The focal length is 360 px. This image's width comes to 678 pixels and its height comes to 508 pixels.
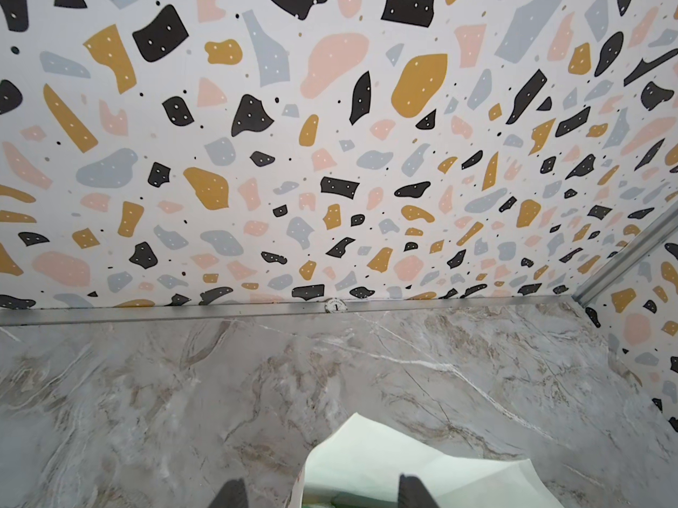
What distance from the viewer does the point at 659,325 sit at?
73.7 centimetres

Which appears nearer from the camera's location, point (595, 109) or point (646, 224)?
point (595, 109)

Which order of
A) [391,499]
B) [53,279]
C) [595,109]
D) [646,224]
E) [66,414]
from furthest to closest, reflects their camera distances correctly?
1. [646,224]
2. [595,109]
3. [53,279]
4. [66,414]
5. [391,499]

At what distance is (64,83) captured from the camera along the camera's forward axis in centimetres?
31.1

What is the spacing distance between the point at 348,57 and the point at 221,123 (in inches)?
5.41

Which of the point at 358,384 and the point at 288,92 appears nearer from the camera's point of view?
the point at 288,92

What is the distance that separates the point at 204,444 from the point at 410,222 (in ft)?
1.30

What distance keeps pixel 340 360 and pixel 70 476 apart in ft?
1.12

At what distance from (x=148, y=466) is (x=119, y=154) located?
307 mm

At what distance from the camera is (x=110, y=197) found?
0.39 m

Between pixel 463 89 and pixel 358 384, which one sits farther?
pixel 358 384

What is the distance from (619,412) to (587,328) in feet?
0.59

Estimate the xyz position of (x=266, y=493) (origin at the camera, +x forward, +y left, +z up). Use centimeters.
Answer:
(38.0, 8.2, -25.3)

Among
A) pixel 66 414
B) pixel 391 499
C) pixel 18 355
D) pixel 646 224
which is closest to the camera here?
pixel 391 499

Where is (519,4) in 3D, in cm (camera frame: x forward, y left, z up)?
(38.7, -17.5, 22.4)

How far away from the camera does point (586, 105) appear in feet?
1.64

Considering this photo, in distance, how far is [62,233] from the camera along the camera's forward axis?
399 mm

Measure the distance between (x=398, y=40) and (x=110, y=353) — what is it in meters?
0.46

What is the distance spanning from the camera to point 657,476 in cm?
55.8

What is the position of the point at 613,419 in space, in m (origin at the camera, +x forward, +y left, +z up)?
(0.614, -0.472, -0.268)

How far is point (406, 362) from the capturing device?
563mm

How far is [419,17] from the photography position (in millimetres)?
366

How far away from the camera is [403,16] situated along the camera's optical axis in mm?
362
